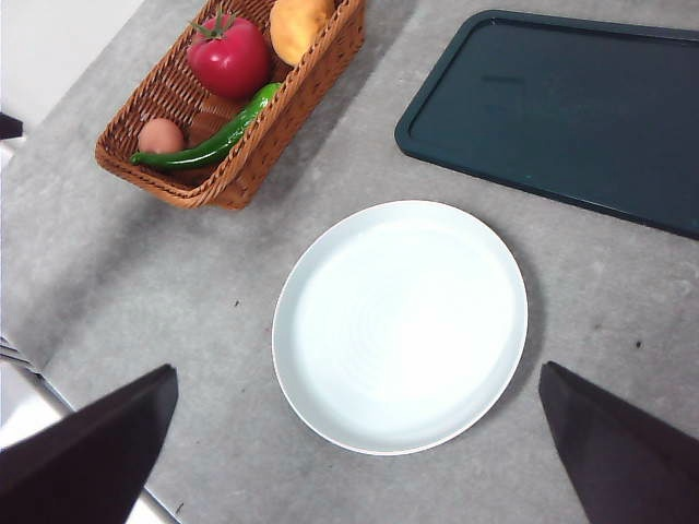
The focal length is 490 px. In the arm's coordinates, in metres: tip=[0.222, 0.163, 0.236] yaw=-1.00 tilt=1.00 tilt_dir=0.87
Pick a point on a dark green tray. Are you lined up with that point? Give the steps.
Dark green tray: at (568, 109)
Where the gripper would land if lowered straight down: (507, 490)
Error right in the image ≈ 0.088 m
Error up in the image ≈ 0.263 m
Image right, in the arm's axes = (cos(yaw), sin(yaw)) = (cos(-1.00), sin(-1.00)) = (0.540, -0.841)
Image up, in the arm's axes = (-sin(yaw), cos(yaw)) = (0.841, 0.540)
Move = error right × image right + error up × image up = 0.088 × (0.540, -0.841) + 0.263 × (0.841, 0.540) = (0.269, 0.068) m
Target = tip + move = (0.222, 0.163) + (0.269, 0.068) = (0.491, 0.231) m
Distance to move = √(0.269² + 0.068²) = 0.277 m
Lined up (within 0.02 m)? 0.277 ≥ 0.02, so no
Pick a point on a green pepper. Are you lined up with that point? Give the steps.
Green pepper: at (209, 143)
Where the gripper would land if lowered straight down: (507, 490)
Error right in the image ≈ -0.218 m
Error up in the image ≈ 0.297 m
Image right, in the arm's axes = (cos(yaw), sin(yaw)) = (cos(-1.00), sin(-1.00)) = (0.540, -0.841)
Image up, in the arm's axes = (-sin(yaw), cos(yaw)) = (0.841, 0.540)
Move = error right × image right + error up × image up = -0.218 × (0.540, -0.841) + 0.297 × (0.841, 0.540) = (0.132, 0.344) m
Target = tip + move = (0.222, 0.163) + (0.132, 0.344) = (0.354, 0.507) m
Distance to move = √(0.132² + 0.344²) = 0.368 m
Lined up (within 0.02 m)? 0.368 ≥ 0.02, so no
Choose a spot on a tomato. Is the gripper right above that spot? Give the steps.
Tomato: at (230, 57)
Where the gripper would land if lowered straight down: (507, 490)
Error right in the image ≈ -0.190 m
Error up in the image ≈ 0.378 m
Image right, in the arm's axes = (cos(yaw), sin(yaw)) = (cos(-1.00), sin(-1.00)) = (0.540, -0.841)
Image up, in the arm's axes = (-sin(yaw), cos(yaw)) = (0.841, 0.540)
Move = error right × image right + error up × image up = -0.190 × (0.540, -0.841) + 0.378 × (0.841, 0.540) = (0.215, 0.364) m
Target = tip + move = (0.222, 0.163) + (0.215, 0.364) = (0.437, 0.527) m
Distance to move = √(0.215² + 0.364²) = 0.423 m
Lined up (within 0.02 m)? 0.423 ≥ 0.02, so no
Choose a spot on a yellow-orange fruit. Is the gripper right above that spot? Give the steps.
Yellow-orange fruit: at (297, 22)
Where the gripper would land if lowered straight down: (507, 490)
Error right in the image ≈ -0.117 m
Error up in the image ≈ 0.391 m
Image right, in the arm's axes = (cos(yaw), sin(yaw)) = (cos(-1.00), sin(-1.00)) = (0.540, -0.841)
Image up, in the arm's axes = (-sin(yaw), cos(yaw)) = (0.841, 0.540)
Move = error right × image right + error up × image up = -0.117 × (0.540, -0.841) + 0.391 × (0.841, 0.540) = (0.266, 0.310) m
Target = tip + move = (0.222, 0.163) + (0.266, 0.310) = (0.488, 0.473) m
Distance to move = √(0.266² + 0.310²) = 0.408 m
Lined up (within 0.02 m)? 0.408 ≥ 0.02, so no
